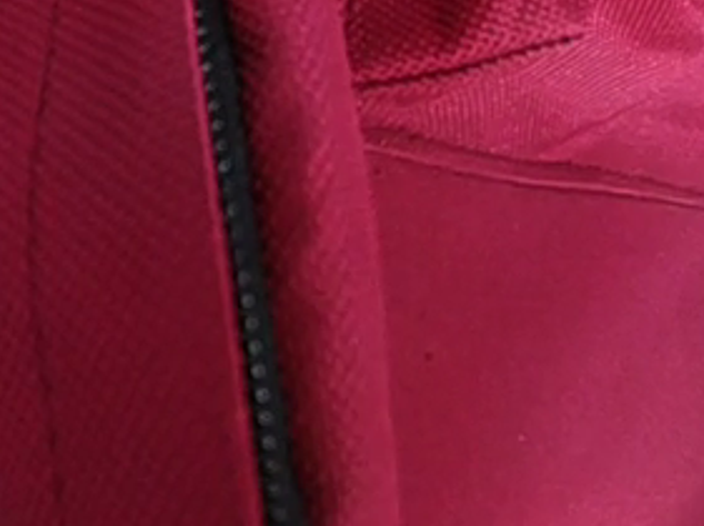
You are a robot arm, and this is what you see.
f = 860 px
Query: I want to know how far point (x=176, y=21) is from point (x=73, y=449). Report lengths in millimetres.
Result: approximately 41 mm
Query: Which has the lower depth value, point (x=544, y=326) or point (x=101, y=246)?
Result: point (x=101, y=246)
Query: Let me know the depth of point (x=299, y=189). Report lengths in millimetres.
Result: approximately 79 mm
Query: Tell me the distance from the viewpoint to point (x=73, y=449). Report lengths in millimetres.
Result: approximately 78 mm
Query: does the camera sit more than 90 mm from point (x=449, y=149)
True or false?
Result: true
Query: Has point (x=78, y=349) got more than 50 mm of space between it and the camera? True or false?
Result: true
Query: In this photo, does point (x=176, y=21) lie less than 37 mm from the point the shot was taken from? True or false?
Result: false
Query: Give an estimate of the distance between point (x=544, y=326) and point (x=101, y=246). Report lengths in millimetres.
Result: approximately 137 mm
